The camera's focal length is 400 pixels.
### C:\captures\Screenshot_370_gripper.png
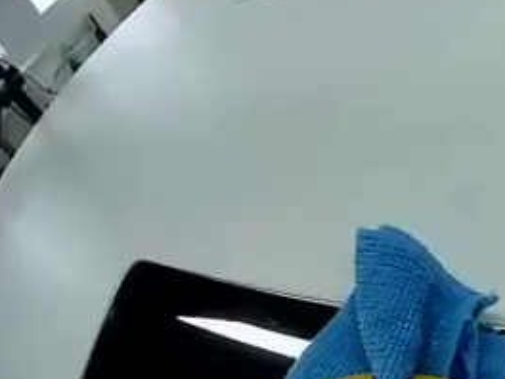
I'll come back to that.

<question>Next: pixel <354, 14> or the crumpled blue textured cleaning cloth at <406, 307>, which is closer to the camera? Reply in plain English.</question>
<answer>The closer one is the crumpled blue textured cleaning cloth at <406, 307>.</answer>
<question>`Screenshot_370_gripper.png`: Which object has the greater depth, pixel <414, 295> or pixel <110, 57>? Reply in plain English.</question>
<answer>Looks like pixel <110, 57>.</answer>
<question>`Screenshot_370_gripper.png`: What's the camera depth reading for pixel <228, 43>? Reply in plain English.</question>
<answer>About 40.4 centimeters.</answer>
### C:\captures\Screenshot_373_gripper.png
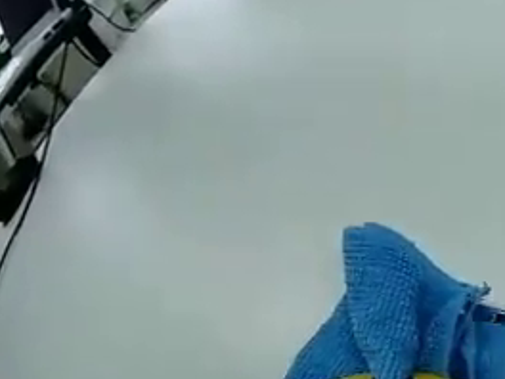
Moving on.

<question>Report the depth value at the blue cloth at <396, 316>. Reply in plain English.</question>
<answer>The blue cloth at <396, 316> sits about 10.2 centimeters away.</answer>
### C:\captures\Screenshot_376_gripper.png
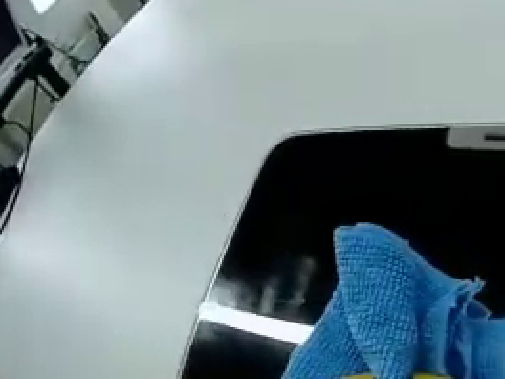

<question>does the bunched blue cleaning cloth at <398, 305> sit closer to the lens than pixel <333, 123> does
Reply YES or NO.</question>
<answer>YES.</answer>
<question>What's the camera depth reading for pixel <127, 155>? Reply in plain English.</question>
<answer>35.6 centimeters.</answer>
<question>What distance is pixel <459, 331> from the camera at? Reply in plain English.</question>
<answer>Roughly 9.8 centimeters.</answer>
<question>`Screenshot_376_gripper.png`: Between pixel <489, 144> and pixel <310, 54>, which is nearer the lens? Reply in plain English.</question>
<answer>The closer one is pixel <489, 144>.</answer>
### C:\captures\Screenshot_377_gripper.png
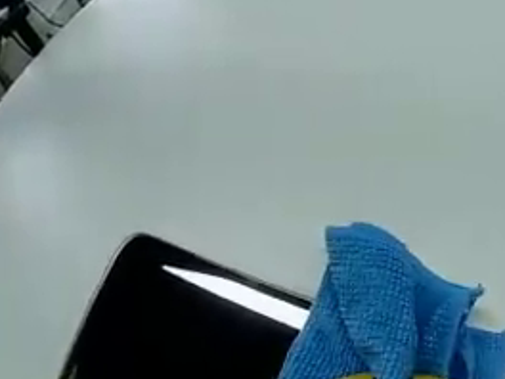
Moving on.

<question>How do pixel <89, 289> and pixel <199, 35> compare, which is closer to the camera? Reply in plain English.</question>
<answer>That would be pixel <89, 289>.</answer>
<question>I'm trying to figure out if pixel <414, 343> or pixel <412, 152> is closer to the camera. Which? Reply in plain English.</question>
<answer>pixel <414, 343></answer>
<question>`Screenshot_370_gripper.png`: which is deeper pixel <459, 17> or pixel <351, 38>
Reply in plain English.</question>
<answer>Pixel <351, 38> is the farther one.</answer>
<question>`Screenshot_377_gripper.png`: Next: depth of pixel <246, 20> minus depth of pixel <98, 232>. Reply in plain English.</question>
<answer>Pixel <246, 20> is farther by 8.3 centimeters.</answer>
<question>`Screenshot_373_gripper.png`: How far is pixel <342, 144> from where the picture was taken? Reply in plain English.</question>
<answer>It's 21.6 centimeters away.</answer>
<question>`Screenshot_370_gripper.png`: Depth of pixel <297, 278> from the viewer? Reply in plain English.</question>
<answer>It's 17.7 centimeters away.</answer>
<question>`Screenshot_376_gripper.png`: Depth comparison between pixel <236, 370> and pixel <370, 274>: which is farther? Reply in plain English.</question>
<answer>Pixel <236, 370> is more distant.</answer>
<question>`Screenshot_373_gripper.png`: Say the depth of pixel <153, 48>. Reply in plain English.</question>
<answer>53.2 centimeters, roughly.</answer>
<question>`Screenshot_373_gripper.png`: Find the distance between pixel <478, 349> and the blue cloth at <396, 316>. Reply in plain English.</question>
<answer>~2.8 centimeters</answer>
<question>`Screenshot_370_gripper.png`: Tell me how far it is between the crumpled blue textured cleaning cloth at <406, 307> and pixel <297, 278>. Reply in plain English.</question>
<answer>Approximately 7.7 centimeters.</answer>
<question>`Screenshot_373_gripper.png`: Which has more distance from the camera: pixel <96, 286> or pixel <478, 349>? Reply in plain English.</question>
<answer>pixel <96, 286></answer>
